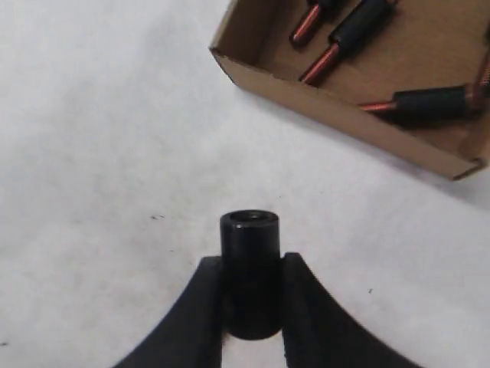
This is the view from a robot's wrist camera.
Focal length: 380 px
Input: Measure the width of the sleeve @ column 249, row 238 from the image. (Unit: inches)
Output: 0.6 in
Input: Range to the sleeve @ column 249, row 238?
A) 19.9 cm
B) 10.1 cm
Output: B) 10.1 cm
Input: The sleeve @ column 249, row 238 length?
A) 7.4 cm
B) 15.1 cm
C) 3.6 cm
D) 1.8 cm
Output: C) 3.6 cm
